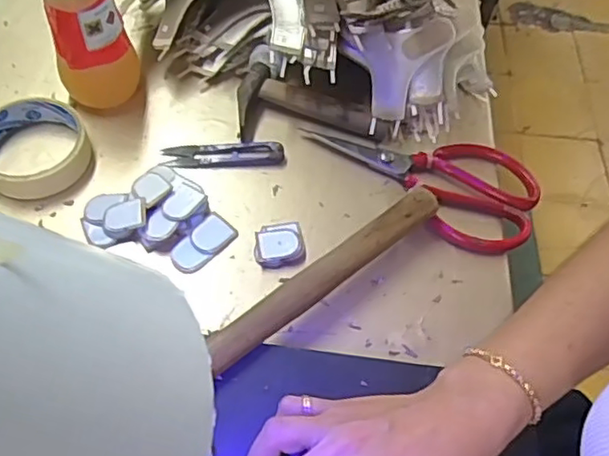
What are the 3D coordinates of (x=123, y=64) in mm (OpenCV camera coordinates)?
(-152, -137, 509)

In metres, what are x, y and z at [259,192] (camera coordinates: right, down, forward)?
(-0.036, -0.028, 0.489)

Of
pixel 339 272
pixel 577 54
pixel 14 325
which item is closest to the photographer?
pixel 14 325

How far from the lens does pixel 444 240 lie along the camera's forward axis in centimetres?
47.8

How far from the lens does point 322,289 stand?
41.2 centimetres

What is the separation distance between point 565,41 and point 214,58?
4.702 feet

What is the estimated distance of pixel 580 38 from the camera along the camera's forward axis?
5.564 ft

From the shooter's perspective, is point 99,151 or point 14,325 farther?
point 99,151

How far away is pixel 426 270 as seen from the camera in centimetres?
46.6

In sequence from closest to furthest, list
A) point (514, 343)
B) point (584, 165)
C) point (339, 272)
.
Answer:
1. point (514, 343)
2. point (339, 272)
3. point (584, 165)

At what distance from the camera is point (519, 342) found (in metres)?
0.37

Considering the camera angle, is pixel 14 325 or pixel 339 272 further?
pixel 339 272

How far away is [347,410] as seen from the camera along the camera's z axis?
351 mm

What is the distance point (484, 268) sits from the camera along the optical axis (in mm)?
471

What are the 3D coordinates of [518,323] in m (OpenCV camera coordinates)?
(0.132, 0.059, 0.380)

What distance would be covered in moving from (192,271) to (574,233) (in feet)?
3.68

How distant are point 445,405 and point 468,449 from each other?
2.6 cm

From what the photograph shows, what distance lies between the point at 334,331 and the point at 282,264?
6.3 centimetres

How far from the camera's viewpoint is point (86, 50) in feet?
1.54

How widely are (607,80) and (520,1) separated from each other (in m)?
0.34

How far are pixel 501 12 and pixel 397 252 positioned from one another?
1478 millimetres

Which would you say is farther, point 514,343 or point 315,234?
point 315,234

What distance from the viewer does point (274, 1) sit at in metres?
0.51
